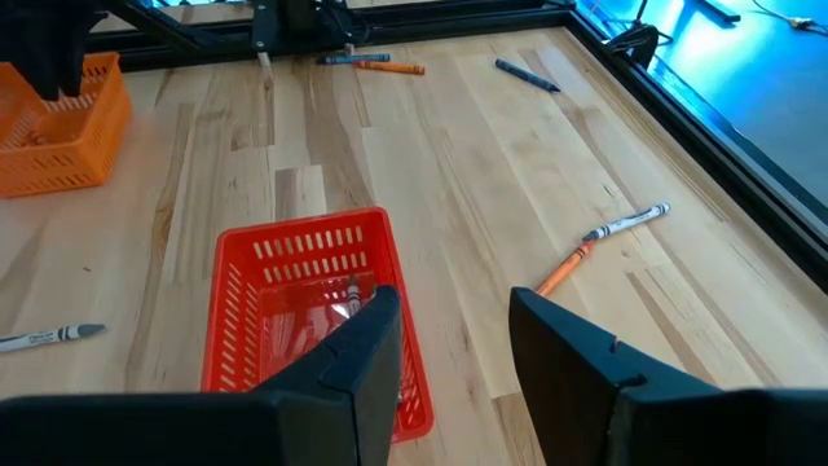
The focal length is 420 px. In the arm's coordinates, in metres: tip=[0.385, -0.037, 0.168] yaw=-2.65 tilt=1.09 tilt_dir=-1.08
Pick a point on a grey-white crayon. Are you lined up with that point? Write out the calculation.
Grey-white crayon: pixel (73, 332)
Spot straight below the gripper: below the picture
Offset right in the picture ≈ -0.255 m
Offset up in the picture ≈ 0.082 m
Picture right, in the arm's axes = (cos(yaw), sin(yaw)) = (cos(-2.65), sin(-2.65)) = (-0.882, -0.472)
Picture up, in the arm's axes = (-sin(yaw), cos(yaw)) = (0.472, -0.882)
Move = offset right × picture right + offset up × picture up = -0.255 × (-0.882, -0.472) + 0.082 × (0.472, -0.882) = (0.264, 0.048) m
Target = tip + move = (0.385, -0.037) + (0.264, 0.048) = (0.649, 0.011) m
Length of the move = √(0.264² + 0.048²) = 0.268 m
Lined up (within 0.02 m)? 0.268 ≥ 0.02, so no
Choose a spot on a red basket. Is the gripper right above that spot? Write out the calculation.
Red basket: pixel (289, 260)
Spot straight below the gripper: below the picture
Offset right in the picture ≈ -0.108 m
Offset up in the picture ≈ 0.127 m
Picture right, in the arm's axes = (cos(yaw), sin(yaw)) = (cos(-2.65), sin(-2.65)) = (-0.882, -0.472)
Picture up, in the arm's axes = (-sin(yaw), cos(yaw)) = (0.472, -0.882)
Move = offset right × picture right + offset up × picture up = -0.108 × (-0.882, -0.472) + 0.127 × (0.472, -0.882) = (0.155, -0.061) m
Target = tip + move = (0.385, -0.037) + (0.155, -0.061) = (0.540, -0.098) m
Length of the move = √(0.155² + (-0.061)²) = 0.167 m
Lined up (within 0.02 m)? 0.167 ≥ 0.02, so no
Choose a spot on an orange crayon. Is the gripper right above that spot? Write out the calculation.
Orange crayon: pixel (567, 266)
Spot straight below the gripper: below the picture
Offset right in the picture ≈ 0.101 m
Offset up in the picture ≈ 0.140 m
Picture right, in the arm's axes = (cos(yaw), sin(yaw)) = (cos(-2.65), sin(-2.65)) = (-0.882, -0.472)
Picture up, in the arm's axes = (-sin(yaw), cos(yaw)) = (0.472, -0.882)
Move = offset right × picture right + offset up × picture up = 0.101 × (-0.882, -0.472) + 0.140 × (0.472, -0.882) = (-0.023, -0.171) m
Target = tip + move = (0.385, -0.037) + (-0.023, -0.171) = (0.362, -0.208) m
Length of the move = √((-0.023)² + (-0.171)²) = 0.173 m
Lined up (within 0.02 m)? 0.173 ≥ 0.02, so no
